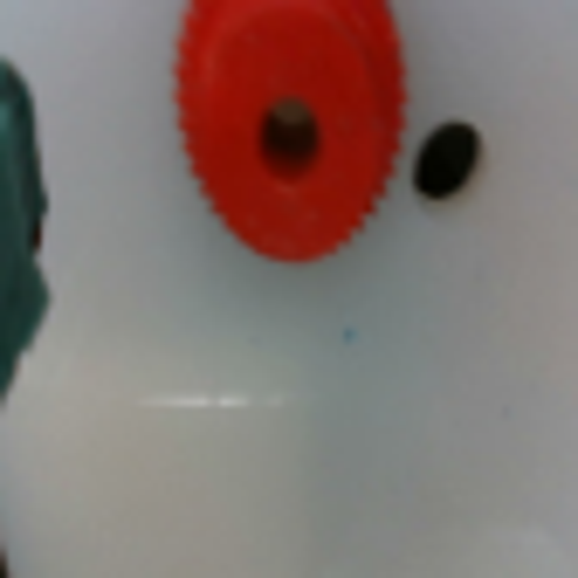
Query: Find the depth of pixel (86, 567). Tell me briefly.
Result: Pixel (86, 567) appears at a camera distance of 469 mm.
